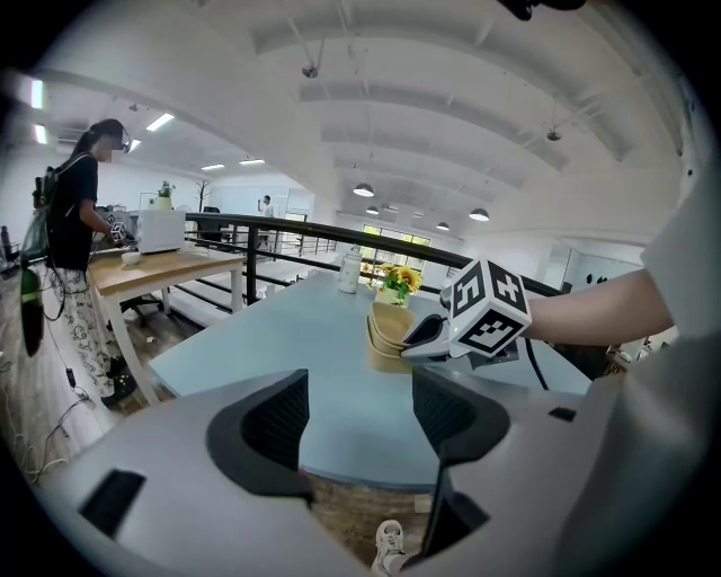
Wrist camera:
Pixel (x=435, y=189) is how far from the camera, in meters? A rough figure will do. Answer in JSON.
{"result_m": 4.62}

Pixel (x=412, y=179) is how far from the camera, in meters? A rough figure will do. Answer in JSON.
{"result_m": 4.52}

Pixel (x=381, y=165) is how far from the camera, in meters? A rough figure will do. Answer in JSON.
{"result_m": 4.23}

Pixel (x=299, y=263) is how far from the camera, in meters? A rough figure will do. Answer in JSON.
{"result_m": 1.06}

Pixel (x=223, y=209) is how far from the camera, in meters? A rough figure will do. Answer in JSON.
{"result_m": 4.34}

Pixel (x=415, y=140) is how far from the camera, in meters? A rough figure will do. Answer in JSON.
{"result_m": 3.06}

